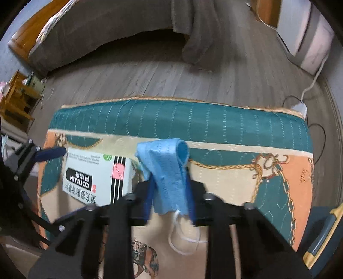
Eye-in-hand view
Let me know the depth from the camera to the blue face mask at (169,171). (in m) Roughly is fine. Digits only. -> 0.11
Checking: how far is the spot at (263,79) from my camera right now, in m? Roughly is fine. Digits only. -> 0.41
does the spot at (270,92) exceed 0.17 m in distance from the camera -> Yes
